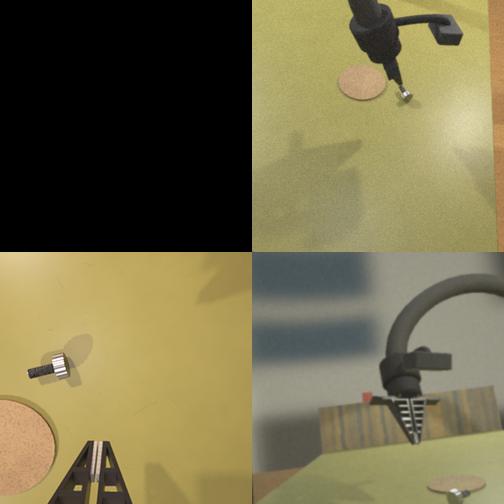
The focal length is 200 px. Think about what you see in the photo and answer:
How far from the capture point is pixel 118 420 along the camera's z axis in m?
0.214

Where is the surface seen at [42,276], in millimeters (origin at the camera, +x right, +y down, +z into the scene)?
(-77, -94, 171)

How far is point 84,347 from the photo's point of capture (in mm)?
191

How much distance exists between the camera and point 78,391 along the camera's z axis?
0.657ft

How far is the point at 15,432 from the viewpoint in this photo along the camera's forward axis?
0.196 meters

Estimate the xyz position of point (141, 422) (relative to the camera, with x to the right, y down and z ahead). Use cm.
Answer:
(1.6, 4.8, 21.8)

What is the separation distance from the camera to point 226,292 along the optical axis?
0.200m

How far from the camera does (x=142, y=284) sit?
0.186 m

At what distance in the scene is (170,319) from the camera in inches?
7.79

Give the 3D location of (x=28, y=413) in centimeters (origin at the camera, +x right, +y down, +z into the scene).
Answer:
(-9.6, 3.5, 19.4)

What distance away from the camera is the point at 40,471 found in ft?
0.686

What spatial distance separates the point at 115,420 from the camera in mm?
213
